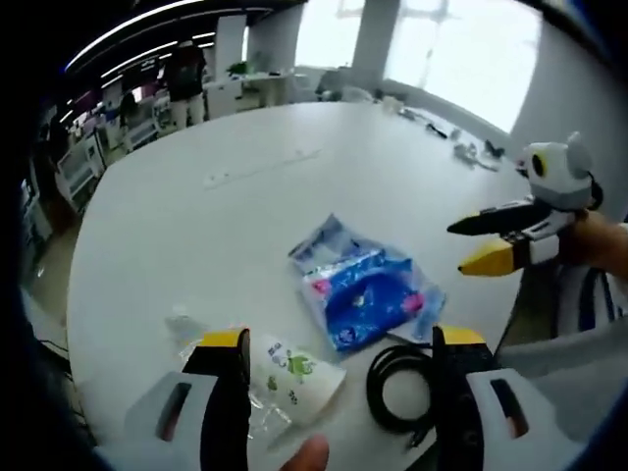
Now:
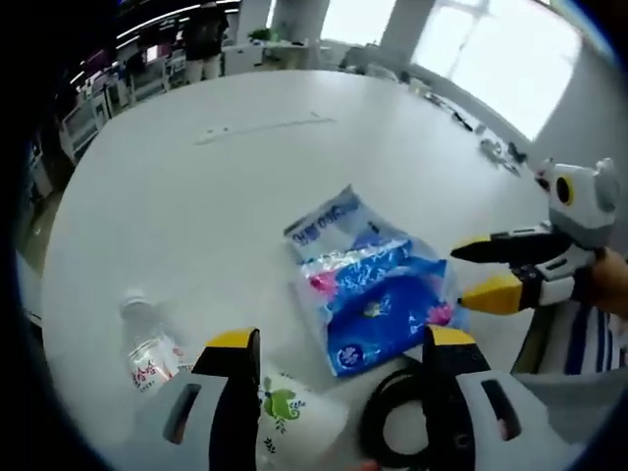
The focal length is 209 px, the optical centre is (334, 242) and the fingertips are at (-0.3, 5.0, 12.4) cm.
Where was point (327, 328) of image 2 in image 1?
[326, 317]
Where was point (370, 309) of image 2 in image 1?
[357, 300]
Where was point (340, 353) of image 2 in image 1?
[339, 334]
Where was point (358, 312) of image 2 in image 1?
[348, 303]
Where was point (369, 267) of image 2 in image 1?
[354, 271]
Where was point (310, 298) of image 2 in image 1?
[313, 299]
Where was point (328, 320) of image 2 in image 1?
[326, 309]
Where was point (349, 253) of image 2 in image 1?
[338, 264]
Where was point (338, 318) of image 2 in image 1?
[331, 309]
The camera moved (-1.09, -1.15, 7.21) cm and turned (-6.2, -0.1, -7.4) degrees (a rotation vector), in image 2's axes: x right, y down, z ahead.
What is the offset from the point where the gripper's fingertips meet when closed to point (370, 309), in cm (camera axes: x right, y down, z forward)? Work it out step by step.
In image 1: (357, 300)
Lens distortion: small
Without the rotation = (357, 300) rotated by (6.2, 0.1, 7.4) degrees = (351, 279)
Disparity in y = 279 - 309 = -30 px
Pixels from centre = 279 - 242 = 37 px
Depth = (focal length * move down - pixels from centre * move ahead) / disparity = (209 * (-1.15) - 37 * 7.21) / (-30) = (-240.35 - 266.77) / (-30) = -507.12 / (-30) = 16.9 cm
Right of the camera ~ 3.1 cm
Down from the camera ~ 5.7 cm
Offset = (right, down, depth) - fingertips = (3.1, 5.7, 16.9) - (-0.3, 5.0, 12.4) = (3.4, 0.7, 4.5) cm
If I closed now, would that point be between the fingertips? no
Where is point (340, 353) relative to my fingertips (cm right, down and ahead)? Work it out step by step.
In image 1: (339, 334)
Lens distortion: too large to triangulate
Depth ~ 14.6 cm
Right of the camera ~ 0.5 cm
Down from the camera ~ 8.6 cm
Offset = (right, down, depth) - fingertips = (0.5, 8.6, 14.6) - (-0.3, 5.0, 12.4) = (0.8, 3.6, 2.2) cm
If I closed now, would that point be between the fingertips? no
